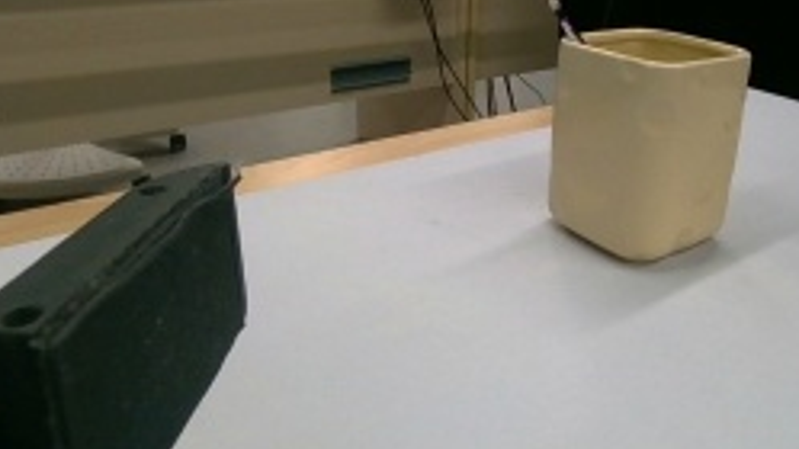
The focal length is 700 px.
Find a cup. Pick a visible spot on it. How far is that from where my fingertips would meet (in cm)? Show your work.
Where the fingertips would meet: at (548, 193), depth ≈ 11.4 cm
Cup: at (649, 84), depth ≈ 33.1 cm
Ahead = object depth - fingertip depth = 33.1 - 11.4 = 21.7 cm
Right of the fingertips ≈ 6.7 cm
Down from the fingertips ≈ -3.7 cm
Straight-line distance = sqrt(ahead^2 + right^2 + down^2) = sqrt(21.7^2 + 6.7^2 + (-3.7)^2) = 23.0 cm
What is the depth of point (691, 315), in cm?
32.6
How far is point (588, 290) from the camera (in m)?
0.35
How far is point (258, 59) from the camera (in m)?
1.48
